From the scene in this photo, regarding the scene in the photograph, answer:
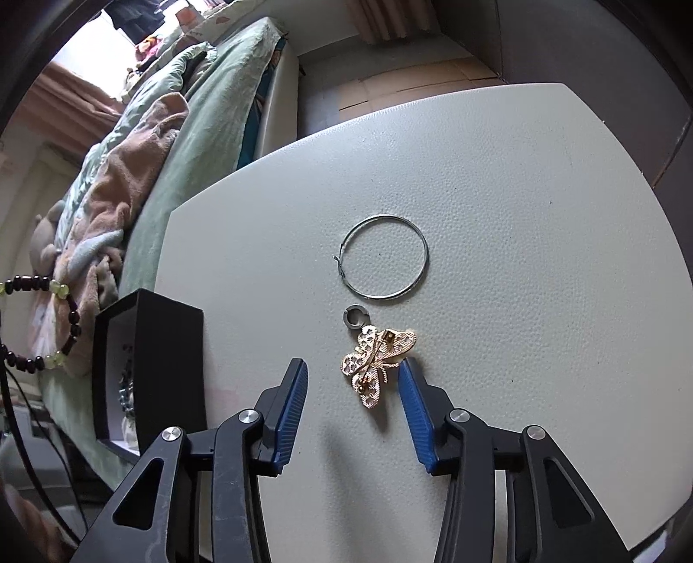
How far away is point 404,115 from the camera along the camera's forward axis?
0.168 metres

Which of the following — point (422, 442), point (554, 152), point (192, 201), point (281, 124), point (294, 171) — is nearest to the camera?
point (422, 442)

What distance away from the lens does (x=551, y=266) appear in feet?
0.355

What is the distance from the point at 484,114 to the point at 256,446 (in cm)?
23.2

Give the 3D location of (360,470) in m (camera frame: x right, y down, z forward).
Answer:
(0.005, 0.088, 0.116)

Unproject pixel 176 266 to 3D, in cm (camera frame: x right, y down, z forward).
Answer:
(-16.7, -3.0, 21.5)

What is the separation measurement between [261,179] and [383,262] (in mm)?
137

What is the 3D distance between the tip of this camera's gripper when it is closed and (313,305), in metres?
0.045

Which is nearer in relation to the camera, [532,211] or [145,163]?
[532,211]

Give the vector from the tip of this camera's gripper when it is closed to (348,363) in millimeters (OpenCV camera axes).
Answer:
(-3, -4, 4)

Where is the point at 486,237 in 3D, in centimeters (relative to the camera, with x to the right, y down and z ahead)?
(7.1, -3.2, 12.6)

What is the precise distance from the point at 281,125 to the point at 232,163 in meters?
0.361

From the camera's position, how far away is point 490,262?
12.2 cm

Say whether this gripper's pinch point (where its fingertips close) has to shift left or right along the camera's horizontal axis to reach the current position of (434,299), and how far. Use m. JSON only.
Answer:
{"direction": "right", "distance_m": 0.040}

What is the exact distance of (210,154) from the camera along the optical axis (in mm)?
339

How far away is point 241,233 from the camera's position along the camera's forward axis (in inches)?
7.51

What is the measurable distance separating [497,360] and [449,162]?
0.120 meters

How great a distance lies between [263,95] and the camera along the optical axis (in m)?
0.599

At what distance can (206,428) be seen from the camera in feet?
0.509

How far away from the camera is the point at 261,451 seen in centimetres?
6.7

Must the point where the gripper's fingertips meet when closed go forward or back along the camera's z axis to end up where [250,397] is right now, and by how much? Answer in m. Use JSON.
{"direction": "forward", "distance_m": 0.021}

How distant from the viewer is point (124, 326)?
0.169 metres

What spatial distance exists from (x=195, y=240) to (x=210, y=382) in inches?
5.16

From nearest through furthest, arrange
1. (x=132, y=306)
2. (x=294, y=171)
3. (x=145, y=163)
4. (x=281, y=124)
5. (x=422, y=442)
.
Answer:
(x=422, y=442)
(x=132, y=306)
(x=294, y=171)
(x=145, y=163)
(x=281, y=124)

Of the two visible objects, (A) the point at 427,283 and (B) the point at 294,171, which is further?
(B) the point at 294,171

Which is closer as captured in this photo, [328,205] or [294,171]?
[328,205]

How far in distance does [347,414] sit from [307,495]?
2.27 inches
